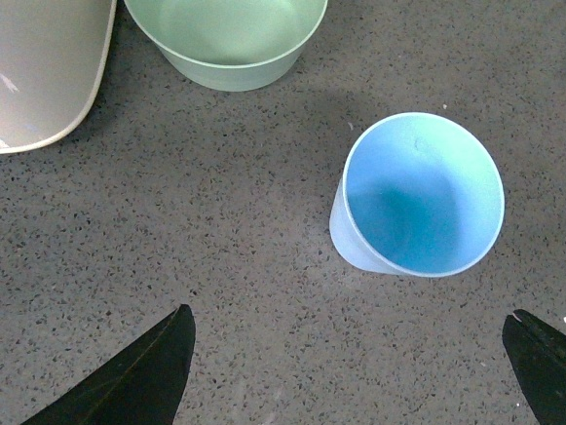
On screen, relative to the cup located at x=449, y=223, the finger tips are lower.
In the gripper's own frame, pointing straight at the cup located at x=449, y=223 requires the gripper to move down.
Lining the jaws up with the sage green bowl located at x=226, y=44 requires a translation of 66 mm left and 53 mm up.
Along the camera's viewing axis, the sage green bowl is 263 mm out.
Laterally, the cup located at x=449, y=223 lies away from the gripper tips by 64 mm right.
